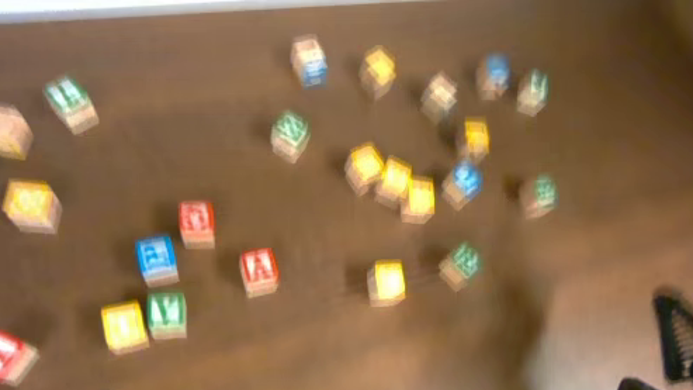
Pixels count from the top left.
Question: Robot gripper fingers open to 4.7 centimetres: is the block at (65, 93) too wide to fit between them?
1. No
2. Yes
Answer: 1. No

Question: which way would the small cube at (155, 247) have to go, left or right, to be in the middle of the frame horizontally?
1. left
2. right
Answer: 2. right

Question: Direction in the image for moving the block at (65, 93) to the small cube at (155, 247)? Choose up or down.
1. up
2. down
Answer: 2. down

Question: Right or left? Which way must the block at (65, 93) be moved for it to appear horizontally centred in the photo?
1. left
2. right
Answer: 2. right

